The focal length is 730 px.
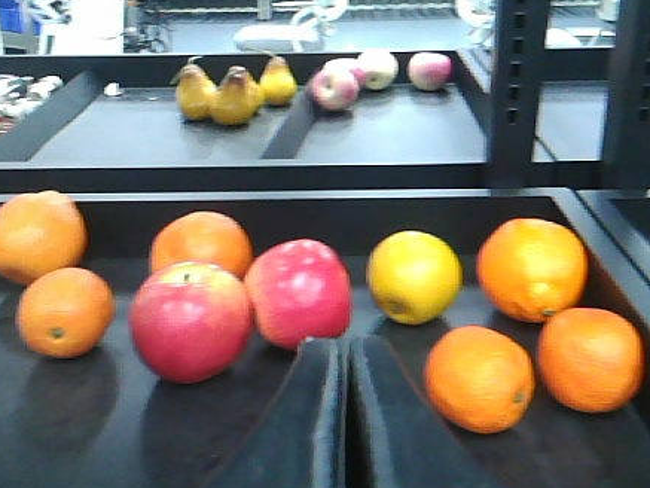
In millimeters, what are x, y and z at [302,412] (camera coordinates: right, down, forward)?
(-3, 21, 92)

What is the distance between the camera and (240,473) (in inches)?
3.13

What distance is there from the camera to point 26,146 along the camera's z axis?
3.829 ft

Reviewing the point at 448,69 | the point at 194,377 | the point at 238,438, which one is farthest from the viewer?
the point at 448,69

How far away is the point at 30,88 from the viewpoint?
1.45m

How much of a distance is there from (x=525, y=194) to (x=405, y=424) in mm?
738

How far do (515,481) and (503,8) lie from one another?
465mm

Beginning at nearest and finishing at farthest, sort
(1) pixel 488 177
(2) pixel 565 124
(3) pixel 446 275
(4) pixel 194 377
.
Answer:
(4) pixel 194 377, (3) pixel 446 275, (1) pixel 488 177, (2) pixel 565 124

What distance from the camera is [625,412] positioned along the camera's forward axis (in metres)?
0.56

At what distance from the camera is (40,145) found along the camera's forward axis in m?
1.22

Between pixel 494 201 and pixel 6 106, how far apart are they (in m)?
0.94

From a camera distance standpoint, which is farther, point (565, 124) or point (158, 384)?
point (565, 124)

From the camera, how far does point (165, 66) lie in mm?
1564

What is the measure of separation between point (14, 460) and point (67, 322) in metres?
0.12

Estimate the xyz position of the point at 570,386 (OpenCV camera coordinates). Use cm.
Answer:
(17.8, 10.3, 54.0)

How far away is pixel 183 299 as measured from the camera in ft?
1.88

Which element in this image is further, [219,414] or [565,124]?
[565,124]

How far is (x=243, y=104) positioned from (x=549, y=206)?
0.65 m

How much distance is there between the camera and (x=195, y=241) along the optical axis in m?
0.68

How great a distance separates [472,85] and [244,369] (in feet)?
2.88

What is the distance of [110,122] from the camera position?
133.4 centimetres

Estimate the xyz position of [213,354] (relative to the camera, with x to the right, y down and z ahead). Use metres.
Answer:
(-0.087, 0.086, 0.580)

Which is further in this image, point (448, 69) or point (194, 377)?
point (448, 69)
